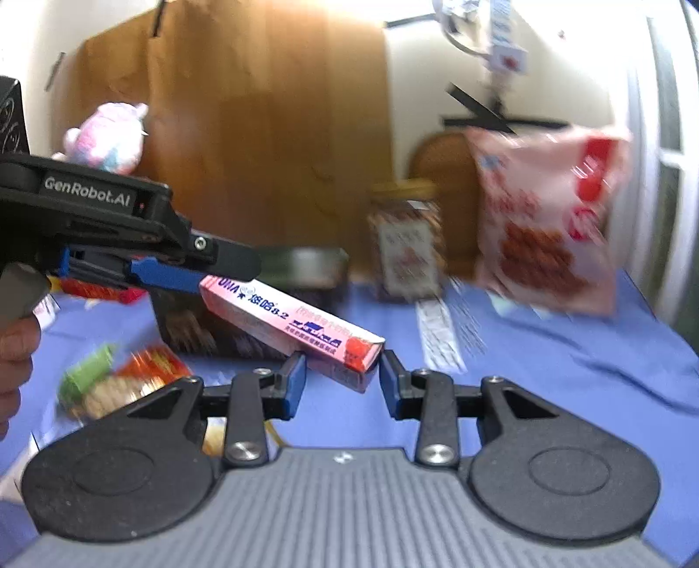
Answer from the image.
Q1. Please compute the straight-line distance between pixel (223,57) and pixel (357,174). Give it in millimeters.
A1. 291

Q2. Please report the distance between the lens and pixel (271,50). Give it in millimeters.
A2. 391

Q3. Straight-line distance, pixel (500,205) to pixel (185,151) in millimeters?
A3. 486

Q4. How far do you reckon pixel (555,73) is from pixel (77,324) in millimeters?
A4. 834

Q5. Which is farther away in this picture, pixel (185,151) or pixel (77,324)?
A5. pixel (185,151)

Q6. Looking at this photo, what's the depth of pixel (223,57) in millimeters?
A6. 400

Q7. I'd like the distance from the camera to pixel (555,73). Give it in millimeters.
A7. 359

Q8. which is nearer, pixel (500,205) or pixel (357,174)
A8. pixel (500,205)

